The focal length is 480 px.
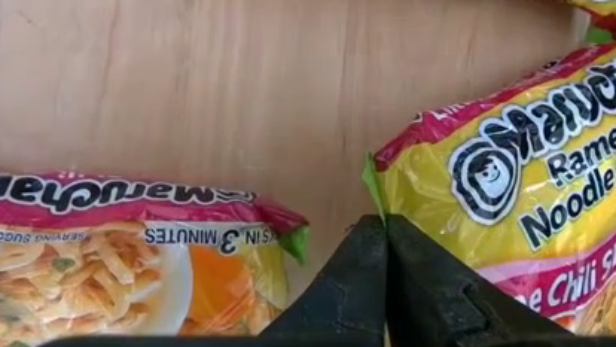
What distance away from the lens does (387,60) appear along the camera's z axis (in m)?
0.152

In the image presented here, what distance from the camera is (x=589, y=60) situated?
13.8 cm

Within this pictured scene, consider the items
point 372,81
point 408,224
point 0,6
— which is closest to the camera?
point 408,224

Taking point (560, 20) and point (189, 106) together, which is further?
point (560, 20)

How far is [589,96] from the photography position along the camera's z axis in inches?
4.99

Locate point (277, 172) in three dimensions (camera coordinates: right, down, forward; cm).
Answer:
(-0.9, -0.1, 14.6)

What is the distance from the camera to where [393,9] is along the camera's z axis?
150 millimetres

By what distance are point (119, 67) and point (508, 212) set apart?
106 mm

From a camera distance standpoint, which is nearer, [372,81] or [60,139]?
[60,139]

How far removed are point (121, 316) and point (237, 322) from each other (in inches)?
1.00

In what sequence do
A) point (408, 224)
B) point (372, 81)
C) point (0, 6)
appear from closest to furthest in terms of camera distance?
point (408, 224) < point (0, 6) < point (372, 81)

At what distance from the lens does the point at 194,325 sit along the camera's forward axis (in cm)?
11.0

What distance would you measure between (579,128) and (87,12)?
0.435ft

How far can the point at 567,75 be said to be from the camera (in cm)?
13.1

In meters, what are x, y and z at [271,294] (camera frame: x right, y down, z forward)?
(-0.009, 0.029, 0.119)

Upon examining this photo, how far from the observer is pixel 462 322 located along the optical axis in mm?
60

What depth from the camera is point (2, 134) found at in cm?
12.5

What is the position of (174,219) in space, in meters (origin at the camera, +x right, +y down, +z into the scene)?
(-0.030, 0.011, 0.114)

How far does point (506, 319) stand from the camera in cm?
6.0

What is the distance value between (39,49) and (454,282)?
0.115 metres

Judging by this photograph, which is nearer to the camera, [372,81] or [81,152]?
[81,152]

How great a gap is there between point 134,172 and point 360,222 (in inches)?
2.69

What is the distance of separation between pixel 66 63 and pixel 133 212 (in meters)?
0.046
